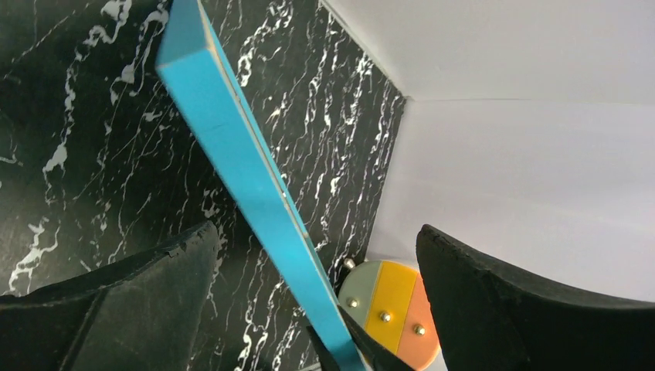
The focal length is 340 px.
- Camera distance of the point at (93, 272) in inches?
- 3.6 inches
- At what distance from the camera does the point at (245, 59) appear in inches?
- 18.4 inches
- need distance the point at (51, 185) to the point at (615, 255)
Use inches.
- 36.9 inches
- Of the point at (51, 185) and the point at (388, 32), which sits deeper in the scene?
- The point at (388, 32)
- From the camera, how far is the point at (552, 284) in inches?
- 3.4 inches
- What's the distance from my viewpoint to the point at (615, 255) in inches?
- 26.4 inches
